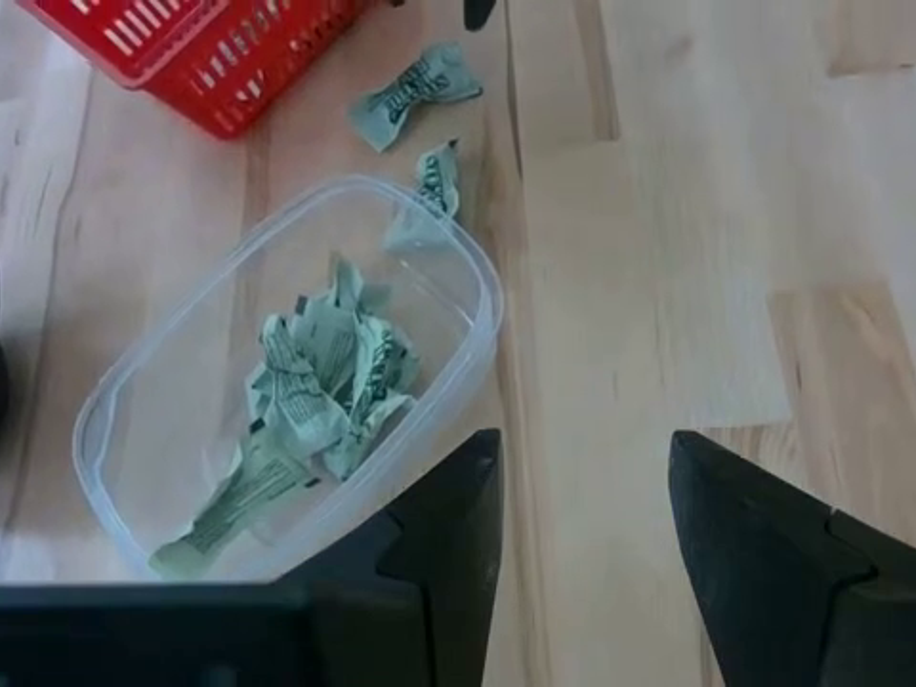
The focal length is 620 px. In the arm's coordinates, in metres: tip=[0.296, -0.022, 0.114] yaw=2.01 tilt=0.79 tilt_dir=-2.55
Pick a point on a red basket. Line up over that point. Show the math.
Red basket: pixel (214, 54)
Where the gripper would land: (614, 539)
Error right in the image ≈ -0.154 m
Error up in the image ≈ 0.194 m
Image right, in the arm's axes = (cos(yaw), sin(yaw)) = (cos(2.01), sin(2.01)) = (-0.425, 0.905)
Image up, in the arm's axes = (-sin(yaw), cos(yaw)) = (-0.905, -0.425)
Move = error right × image right + error up × image up = -0.154 × (-0.425, 0.905) + 0.194 × (-0.905, -0.425) = (-0.110, -0.222) m
Goal = tip + move = (0.296, -0.022) + (-0.110, -0.222) = (0.186, -0.244) m
Distance to move = √((-0.110)² + (-0.222)²) = 0.248 m
Lined up before the move (within 0.02 m)? 0.248 ≥ 0.02, so no
